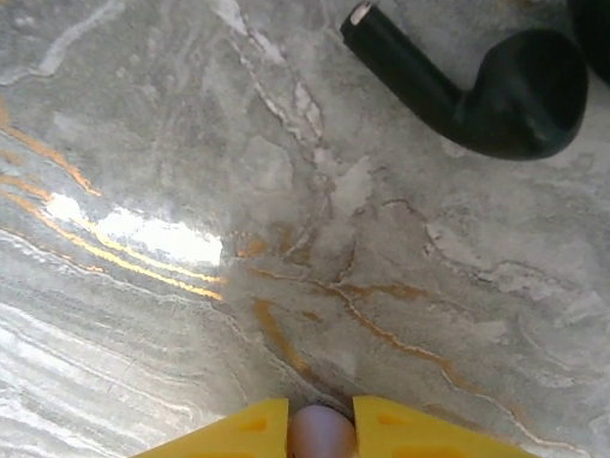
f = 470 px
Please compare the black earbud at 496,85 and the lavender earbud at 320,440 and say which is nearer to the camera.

the black earbud

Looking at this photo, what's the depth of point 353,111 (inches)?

2.7 inches

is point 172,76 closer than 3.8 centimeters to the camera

no

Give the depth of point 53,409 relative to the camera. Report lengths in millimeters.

101 millimeters

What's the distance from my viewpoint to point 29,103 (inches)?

2.9 inches

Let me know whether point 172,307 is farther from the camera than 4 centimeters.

yes

